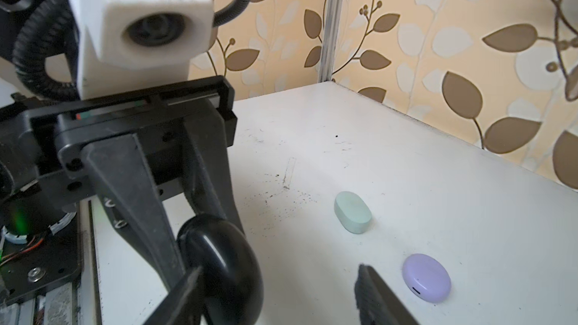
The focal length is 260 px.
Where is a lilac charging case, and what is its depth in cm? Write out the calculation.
Location: (428, 280)
Endpoints: (412, 292), (440, 264)
Size in the image = sqrt((440 - 412)**2 + (292 - 264)**2) = 40 px
Actual size ~ 4.8 cm
Distance = focal length * actual size / size in the image = 260 * 4.8 / 40 = 31.2 cm
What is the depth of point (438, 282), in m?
0.28
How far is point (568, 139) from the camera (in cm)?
47.7
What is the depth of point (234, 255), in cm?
10.0
